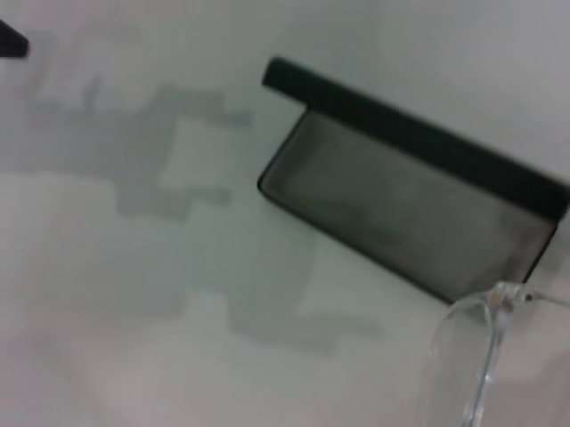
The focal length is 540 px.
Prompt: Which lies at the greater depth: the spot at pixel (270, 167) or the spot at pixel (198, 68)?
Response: the spot at pixel (198, 68)

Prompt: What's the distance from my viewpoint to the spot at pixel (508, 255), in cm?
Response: 28.9 cm

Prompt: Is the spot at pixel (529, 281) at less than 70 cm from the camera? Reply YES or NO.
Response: YES

